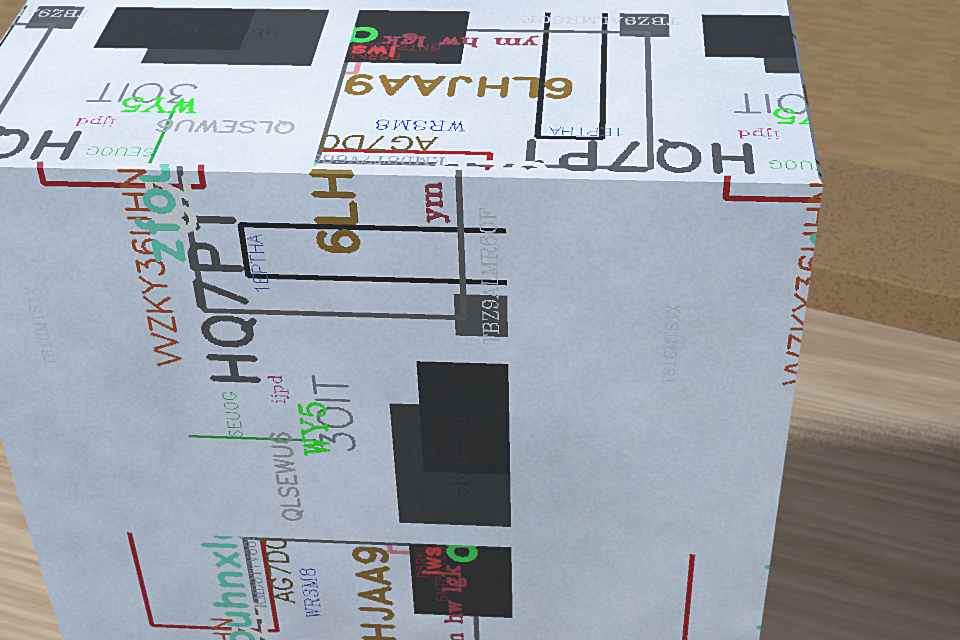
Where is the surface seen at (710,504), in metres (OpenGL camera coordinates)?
(0.045, -0.036, -0.297)

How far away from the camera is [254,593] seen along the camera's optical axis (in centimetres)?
32.4

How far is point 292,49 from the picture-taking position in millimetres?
287

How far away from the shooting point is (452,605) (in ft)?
1.055

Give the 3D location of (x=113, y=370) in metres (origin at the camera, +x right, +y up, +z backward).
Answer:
(-0.070, -0.010, -0.286)

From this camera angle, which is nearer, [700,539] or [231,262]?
[231,262]

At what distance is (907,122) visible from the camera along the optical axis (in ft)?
8.078

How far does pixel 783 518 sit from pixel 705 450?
0.207 m

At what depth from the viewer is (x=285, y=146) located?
10.25 inches

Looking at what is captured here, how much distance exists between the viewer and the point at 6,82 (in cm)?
28.0

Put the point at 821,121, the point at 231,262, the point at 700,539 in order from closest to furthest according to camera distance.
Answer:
the point at 231,262 → the point at 700,539 → the point at 821,121

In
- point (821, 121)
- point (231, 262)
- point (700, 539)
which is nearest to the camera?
point (231, 262)

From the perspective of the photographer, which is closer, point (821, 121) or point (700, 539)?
point (700, 539)

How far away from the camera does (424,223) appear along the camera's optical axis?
0.260 metres

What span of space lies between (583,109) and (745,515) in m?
0.089

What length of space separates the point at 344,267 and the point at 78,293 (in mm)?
50

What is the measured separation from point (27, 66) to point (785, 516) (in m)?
0.293

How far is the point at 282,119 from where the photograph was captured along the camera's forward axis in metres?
0.267

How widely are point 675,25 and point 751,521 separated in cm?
9.9

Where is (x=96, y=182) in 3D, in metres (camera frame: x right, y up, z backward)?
(-0.066, 0.024, -0.259)

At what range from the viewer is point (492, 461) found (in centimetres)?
29.4

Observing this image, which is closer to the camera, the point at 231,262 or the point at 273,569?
the point at 231,262

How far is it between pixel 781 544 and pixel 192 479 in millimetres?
233
